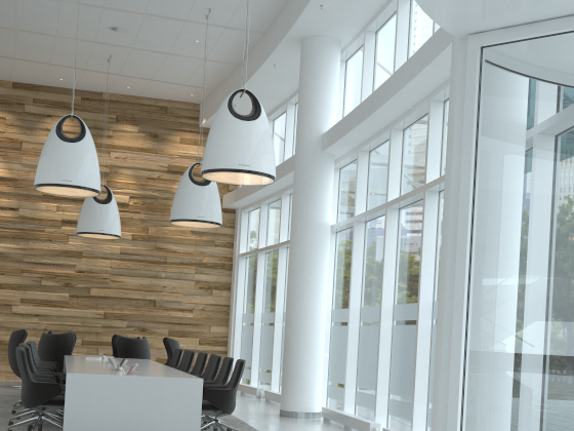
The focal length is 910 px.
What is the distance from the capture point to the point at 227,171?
10.4m

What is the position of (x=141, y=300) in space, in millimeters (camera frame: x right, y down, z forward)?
(-3382, 1978, 21315)

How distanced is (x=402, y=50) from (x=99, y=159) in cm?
1053

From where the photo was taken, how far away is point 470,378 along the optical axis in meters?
5.25

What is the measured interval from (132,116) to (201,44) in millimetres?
4591

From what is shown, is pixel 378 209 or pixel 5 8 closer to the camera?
pixel 378 209

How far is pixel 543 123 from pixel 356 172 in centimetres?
962

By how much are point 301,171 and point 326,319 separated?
2.56m

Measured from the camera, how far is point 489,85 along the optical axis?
215 inches

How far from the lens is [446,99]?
36.2 ft

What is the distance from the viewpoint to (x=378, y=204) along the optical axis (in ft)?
44.2

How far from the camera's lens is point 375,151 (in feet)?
45.6

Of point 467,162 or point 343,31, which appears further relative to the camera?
point 343,31

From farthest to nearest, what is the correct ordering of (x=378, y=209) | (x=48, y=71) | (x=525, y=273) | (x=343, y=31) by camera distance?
(x=48, y=71)
(x=343, y=31)
(x=378, y=209)
(x=525, y=273)

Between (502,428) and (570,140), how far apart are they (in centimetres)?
167

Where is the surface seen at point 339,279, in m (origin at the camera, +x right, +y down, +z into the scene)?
(0.88, 1.07, 15.15)

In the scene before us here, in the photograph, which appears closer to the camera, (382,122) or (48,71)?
(382,122)

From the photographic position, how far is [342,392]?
14.4 meters

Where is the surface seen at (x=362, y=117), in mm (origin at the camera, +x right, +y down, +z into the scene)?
(1045, -1338, 12763)

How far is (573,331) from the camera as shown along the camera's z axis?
192 inches

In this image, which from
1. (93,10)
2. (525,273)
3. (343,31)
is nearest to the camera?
(525,273)

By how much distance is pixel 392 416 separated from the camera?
12.0m

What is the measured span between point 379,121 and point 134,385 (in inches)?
199
